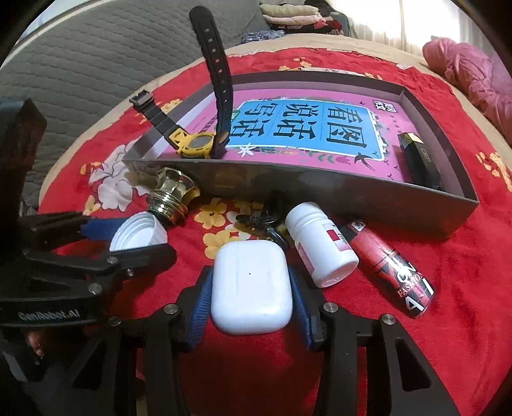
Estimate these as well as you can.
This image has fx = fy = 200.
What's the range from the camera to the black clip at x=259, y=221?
The depth is 13.1 cm.

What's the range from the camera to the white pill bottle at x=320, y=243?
The depth is 9.4 cm.

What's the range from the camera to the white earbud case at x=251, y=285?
The depth is 9.8 cm.

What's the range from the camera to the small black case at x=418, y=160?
The depth is 10.5 cm.

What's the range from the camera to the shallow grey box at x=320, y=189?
The depth is 11.0 cm.

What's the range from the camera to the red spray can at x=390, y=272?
The depth is 9.2 cm.

